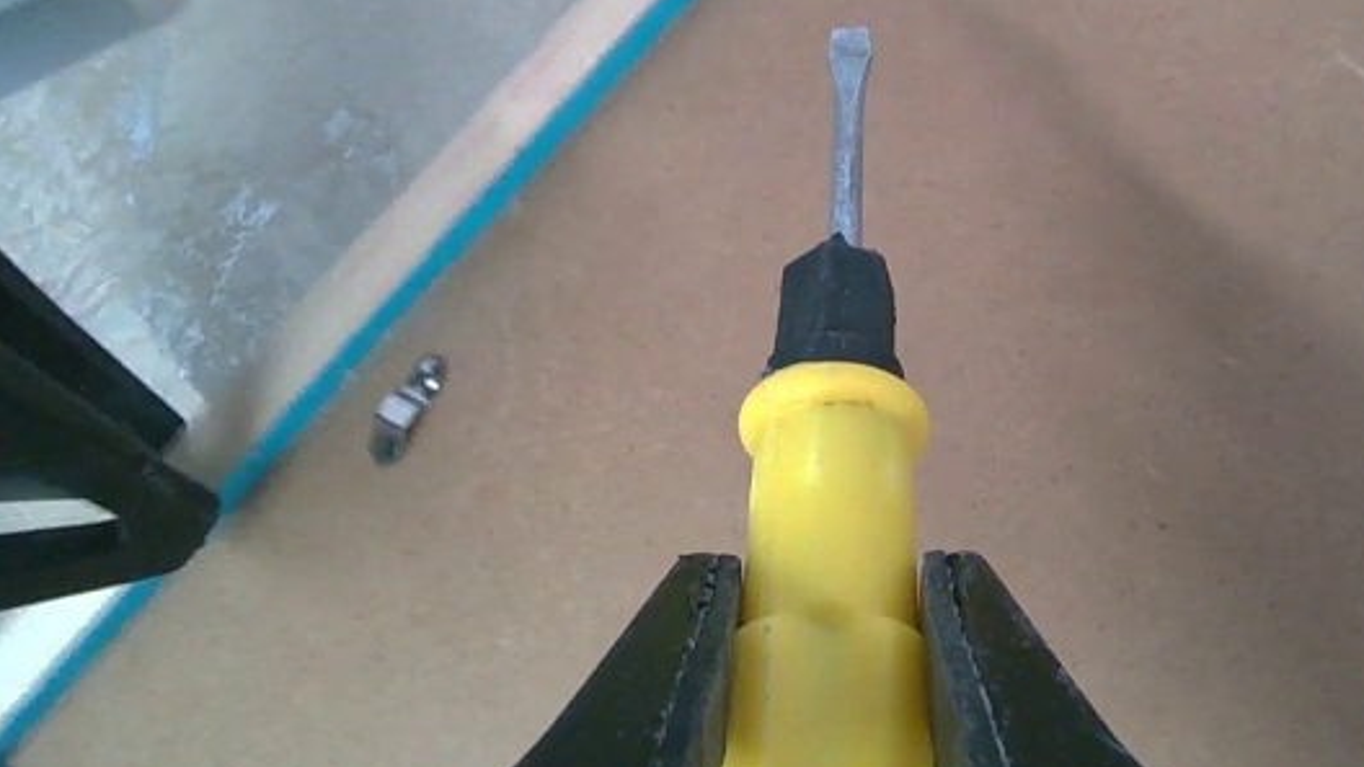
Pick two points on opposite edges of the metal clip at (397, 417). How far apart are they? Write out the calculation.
Physical size ≈ 2.5 cm
Opposite edges: (375, 458), (433, 355)
Size in pixels = √((433 - 375)² + (458 - 355)²) = 118 px
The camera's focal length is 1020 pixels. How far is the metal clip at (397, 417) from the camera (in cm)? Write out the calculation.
Depth = focal length · physical size / size in pixels = 1020 · 2.5 / 118 = 21.6 cm
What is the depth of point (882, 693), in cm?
8.1
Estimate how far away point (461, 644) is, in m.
0.20
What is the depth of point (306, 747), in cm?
19.8
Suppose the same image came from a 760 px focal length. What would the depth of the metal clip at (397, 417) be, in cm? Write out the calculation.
Depth = focal length · physical size / size in pixels = 760 · 2.5 / 118 = 16.1 cm
